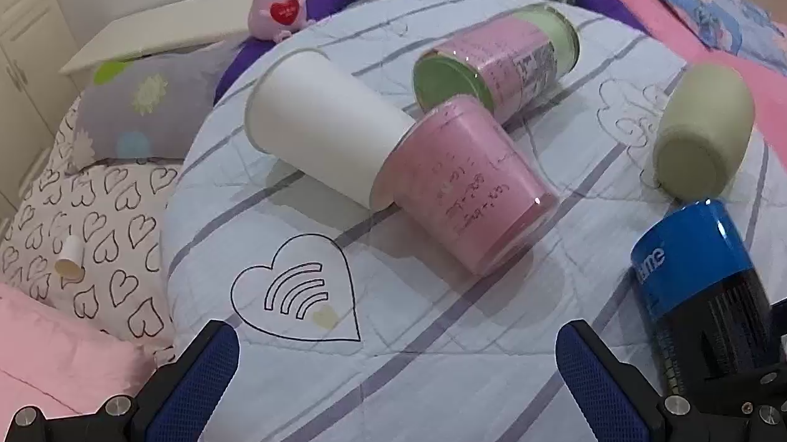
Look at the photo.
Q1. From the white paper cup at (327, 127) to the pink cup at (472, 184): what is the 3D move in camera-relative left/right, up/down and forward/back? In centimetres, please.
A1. right: 6.6 / down: 3.1 / back: 2.7

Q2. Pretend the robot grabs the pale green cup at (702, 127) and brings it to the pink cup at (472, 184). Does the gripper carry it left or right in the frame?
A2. left

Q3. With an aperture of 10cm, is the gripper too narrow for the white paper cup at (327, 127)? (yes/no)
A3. no

